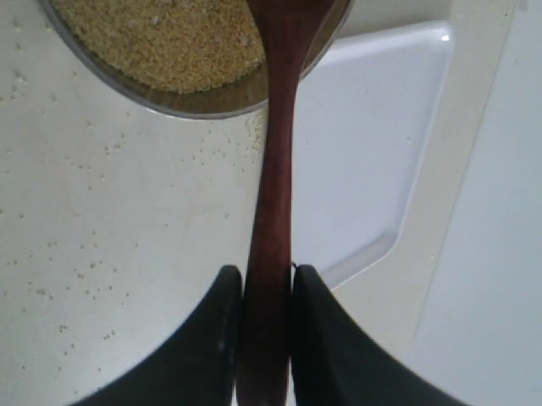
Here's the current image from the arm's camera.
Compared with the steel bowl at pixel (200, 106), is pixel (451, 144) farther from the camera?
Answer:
yes
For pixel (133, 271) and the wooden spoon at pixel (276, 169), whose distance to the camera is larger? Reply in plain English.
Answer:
Checking pixel (133, 271) against the wooden spoon at pixel (276, 169), the farther from the camera turns out to be pixel (133, 271).
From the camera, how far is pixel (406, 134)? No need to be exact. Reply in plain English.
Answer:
The distance between the lens and pixel (406, 134) is 41 centimetres.
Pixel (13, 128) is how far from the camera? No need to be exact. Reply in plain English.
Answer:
From where the picture was taken, pixel (13, 128) is about 19 centimetres away.
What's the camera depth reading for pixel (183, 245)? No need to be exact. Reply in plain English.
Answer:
The estimated depth of pixel (183, 245) from the camera is 29 centimetres.
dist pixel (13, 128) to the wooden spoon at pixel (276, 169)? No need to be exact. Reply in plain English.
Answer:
The real-world distance between pixel (13, 128) and the wooden spoon at pixel (276, 169) is approximately 14 centimetres.
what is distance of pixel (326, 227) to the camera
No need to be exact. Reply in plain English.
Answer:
Pixel (326, 227) lies at roughly 40 centimetres from the camera.
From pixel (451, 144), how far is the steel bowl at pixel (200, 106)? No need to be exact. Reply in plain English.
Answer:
Straight-line distance, pixel (451, 144) to the steel bowl at pixel (200, 106): 39 centimetres.
